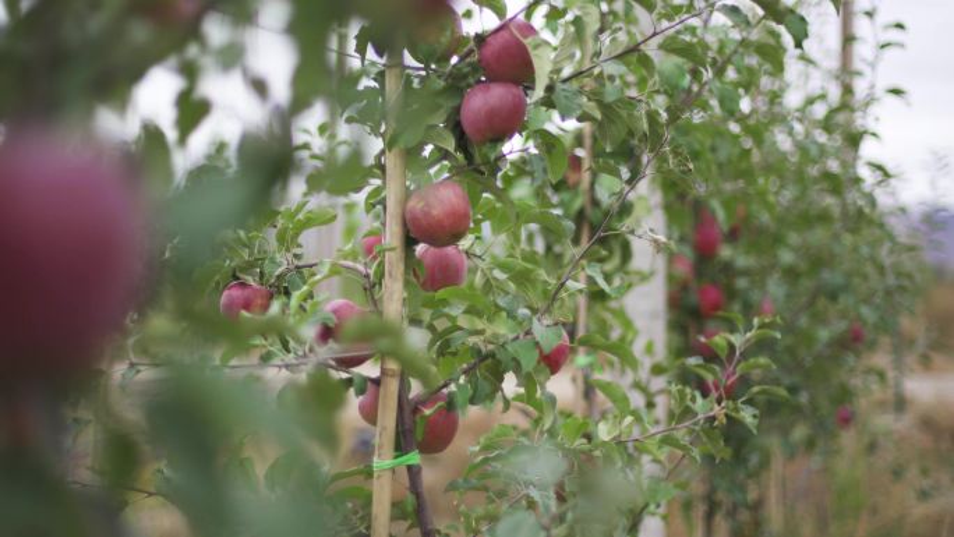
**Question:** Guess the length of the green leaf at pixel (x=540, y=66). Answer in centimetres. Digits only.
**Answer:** 7

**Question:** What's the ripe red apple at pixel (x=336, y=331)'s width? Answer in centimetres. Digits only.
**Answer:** 7

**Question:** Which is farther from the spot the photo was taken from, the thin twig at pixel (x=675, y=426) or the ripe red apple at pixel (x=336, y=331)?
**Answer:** thin twig

